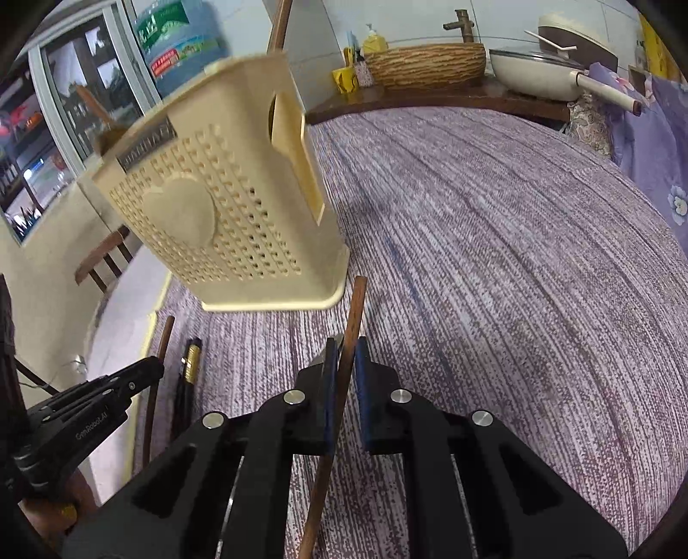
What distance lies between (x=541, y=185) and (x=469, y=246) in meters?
0.128

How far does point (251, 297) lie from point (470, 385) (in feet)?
0.504

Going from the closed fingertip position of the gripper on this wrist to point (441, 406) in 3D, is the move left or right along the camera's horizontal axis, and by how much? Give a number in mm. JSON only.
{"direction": "right", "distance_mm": 47}

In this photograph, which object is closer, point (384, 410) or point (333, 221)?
point (384, 410)

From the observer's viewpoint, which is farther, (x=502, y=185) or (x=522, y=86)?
(x=522, y=86)

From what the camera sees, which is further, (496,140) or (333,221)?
(496,140)

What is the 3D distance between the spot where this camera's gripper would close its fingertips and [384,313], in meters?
0.043

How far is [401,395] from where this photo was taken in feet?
0.247

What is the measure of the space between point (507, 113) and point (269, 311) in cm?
67.8

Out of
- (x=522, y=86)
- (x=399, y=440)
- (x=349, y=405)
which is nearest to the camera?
(x=399, y=440)

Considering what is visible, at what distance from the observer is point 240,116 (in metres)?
0.082

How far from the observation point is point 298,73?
0.666 meters

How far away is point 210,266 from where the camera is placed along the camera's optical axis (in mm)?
162

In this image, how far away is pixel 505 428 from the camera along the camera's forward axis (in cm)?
5.5

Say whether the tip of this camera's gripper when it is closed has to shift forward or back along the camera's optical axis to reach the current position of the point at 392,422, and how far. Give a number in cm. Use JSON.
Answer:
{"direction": "back", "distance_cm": 6.2}

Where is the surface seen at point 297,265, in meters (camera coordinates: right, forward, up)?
(-0.027, 0.150, 0.007)

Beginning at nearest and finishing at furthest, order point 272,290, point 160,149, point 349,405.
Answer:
point 160,149
point 349,405
point 272,290

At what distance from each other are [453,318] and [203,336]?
0.608 ft

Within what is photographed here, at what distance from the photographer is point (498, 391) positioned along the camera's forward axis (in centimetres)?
10.9

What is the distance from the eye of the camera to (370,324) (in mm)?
159

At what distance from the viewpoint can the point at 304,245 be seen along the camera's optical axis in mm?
141

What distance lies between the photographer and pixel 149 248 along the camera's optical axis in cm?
15.3

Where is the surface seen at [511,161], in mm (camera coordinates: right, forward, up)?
(193, 240, 135)

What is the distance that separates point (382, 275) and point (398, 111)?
436 mm

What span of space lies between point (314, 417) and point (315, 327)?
0.329 ft

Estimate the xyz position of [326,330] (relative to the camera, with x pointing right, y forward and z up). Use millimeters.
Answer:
(-11, 166, -33)

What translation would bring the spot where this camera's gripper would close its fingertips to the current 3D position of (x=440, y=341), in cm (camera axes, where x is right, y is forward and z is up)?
(5.2, 0.9, 0.1)
